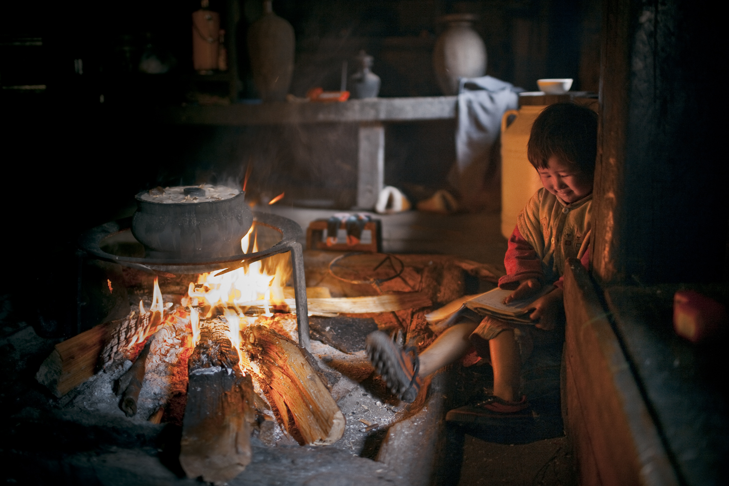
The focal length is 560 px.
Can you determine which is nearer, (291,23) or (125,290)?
(125,290)

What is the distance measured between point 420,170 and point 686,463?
5898 mm

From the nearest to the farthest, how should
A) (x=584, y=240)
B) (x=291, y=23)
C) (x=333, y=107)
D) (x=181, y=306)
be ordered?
(x=584, y=240) < (x=181, y=306) < (x=333, y=107) < (x=291, y=23)

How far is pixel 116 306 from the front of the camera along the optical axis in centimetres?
320

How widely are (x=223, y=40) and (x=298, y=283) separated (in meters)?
3.95

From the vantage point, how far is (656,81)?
1875mm

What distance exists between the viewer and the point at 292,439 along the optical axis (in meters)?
2.27

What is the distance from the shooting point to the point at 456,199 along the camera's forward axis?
6.09 metres

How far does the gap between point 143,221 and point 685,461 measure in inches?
89.9

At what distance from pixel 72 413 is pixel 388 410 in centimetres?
133

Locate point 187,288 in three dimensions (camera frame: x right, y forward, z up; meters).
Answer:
(-1.15, 3.65, -0.30)

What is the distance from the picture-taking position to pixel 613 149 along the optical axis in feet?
6.51

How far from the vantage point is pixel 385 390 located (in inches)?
105

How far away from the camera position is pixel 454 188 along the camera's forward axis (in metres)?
6.44

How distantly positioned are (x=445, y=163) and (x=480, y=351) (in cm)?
456

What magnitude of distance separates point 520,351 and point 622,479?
1088mm

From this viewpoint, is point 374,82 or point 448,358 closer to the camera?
point 448,358

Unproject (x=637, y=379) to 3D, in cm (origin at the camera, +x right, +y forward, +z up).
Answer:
(74, 153, -37)

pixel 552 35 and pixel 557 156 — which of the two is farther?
pixel 552 35

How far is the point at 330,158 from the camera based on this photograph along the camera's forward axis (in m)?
7.00

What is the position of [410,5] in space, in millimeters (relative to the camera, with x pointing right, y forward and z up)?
(534, 6527, 2767)

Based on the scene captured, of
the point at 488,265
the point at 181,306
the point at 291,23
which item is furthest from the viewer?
the point at 291,23

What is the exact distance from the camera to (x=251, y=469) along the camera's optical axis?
194 cm
